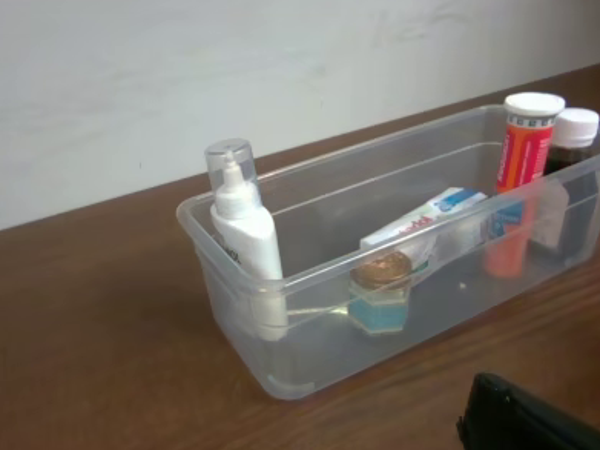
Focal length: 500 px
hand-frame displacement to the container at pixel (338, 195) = 9.1 cm to the right, 8.6 cm down, 31.1 cm forward
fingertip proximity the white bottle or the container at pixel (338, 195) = white bottle
